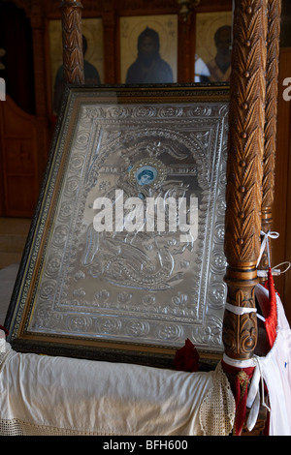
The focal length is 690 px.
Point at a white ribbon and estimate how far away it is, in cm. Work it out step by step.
Pixel: (267, 244)
Endpoints: (257, 266), (270, 230)
Size in the image = sqrt((270 - 257)^2 + (266 - 230)^2) = 38 px
Actual size: about 10.5 cm
Depth = focal length * actual size / size in the image = 690 * 10.5 / 38 = 190.7 cm
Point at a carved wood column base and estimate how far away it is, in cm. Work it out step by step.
Pixel: (240, 322)
Endpoints: (239, 359), (241, 269)
Size in the image = sqrt((241 - 239)^2 + (359 - 269)^2) = 90 px
Actual size: about 19.1 cm
Depth = focal length * actual size / size in the image = 690 * 19.1 / 90 = 146.4 cm
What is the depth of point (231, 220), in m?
1.45
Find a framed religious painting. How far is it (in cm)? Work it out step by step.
Pixel: (128, 229)
Endpoints: (95, 357), (163, 86)
Size in the image = sqrt((163 - 95)^2 + (357 - 86)^2) = 279 px
Actual size: about 75.3 cm
Depth = focal length * actual size / size in the image = 690 * 75.3 / 279 = 186.2 cm
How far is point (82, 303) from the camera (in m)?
1.80
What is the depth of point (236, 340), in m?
1.47
